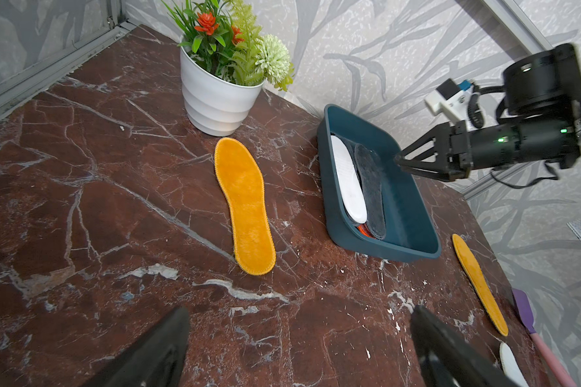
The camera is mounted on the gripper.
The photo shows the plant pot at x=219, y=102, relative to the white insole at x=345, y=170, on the left.
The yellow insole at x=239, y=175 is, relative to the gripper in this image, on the left.
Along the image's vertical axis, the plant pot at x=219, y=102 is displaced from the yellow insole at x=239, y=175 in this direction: up.
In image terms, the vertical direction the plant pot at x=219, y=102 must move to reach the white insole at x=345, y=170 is down.
